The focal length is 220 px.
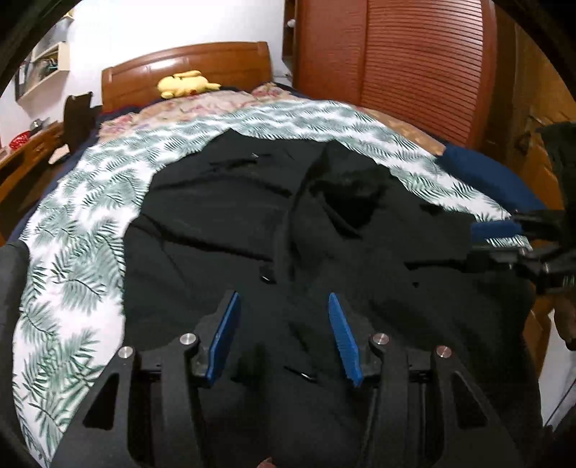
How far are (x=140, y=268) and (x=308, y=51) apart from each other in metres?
1.741

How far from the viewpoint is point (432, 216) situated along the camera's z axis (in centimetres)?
25.2

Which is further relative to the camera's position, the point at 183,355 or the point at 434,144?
the point at 434,144

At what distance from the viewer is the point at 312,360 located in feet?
0.465

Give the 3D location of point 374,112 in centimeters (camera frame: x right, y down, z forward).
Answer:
(35.4, -50.7, 72.6)

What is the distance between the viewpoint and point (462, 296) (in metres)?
0.177

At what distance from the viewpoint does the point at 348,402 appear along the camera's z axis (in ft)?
0.381

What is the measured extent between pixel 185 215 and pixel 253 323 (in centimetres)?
16.8

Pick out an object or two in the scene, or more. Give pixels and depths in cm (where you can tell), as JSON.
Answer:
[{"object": "bed", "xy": [72, 259]}, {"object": "black garment", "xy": [252, 216], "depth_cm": 27.9}]

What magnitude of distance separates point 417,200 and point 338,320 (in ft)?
1.068

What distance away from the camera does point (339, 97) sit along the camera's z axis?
1125mm

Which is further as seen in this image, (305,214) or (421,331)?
(305,214)

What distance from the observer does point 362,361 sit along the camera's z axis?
0.067 metres

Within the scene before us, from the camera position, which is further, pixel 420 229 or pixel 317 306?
pixel 420 229

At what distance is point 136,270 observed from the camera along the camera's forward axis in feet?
0.663

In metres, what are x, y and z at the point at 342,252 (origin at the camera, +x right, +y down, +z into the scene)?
(0.055, 0.013, 0.213)

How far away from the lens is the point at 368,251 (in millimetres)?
218

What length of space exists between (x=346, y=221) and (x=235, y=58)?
6.270 feet
